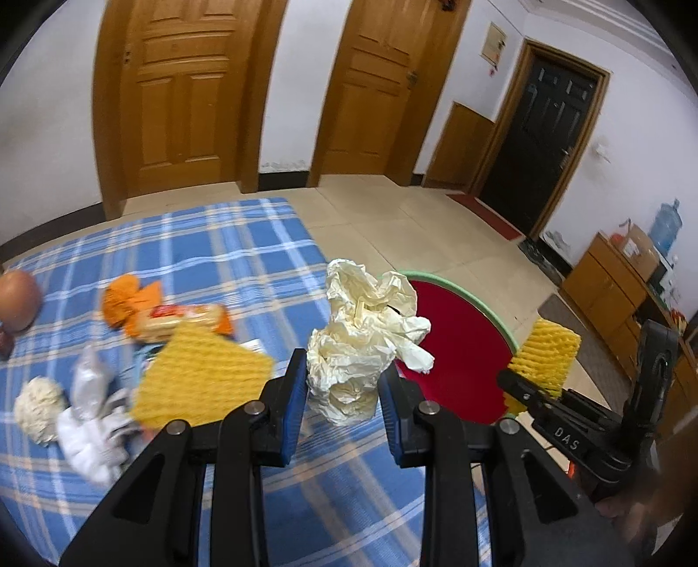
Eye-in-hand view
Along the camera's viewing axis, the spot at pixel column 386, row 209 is 68.5 in out.
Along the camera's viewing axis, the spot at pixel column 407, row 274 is 14.1 in out.
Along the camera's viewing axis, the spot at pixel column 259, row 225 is 13.1 in out.
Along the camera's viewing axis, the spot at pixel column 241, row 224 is 12.9 in out.
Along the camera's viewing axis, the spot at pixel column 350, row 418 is 4.4 in out.
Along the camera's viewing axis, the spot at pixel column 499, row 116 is 76.9 in out.
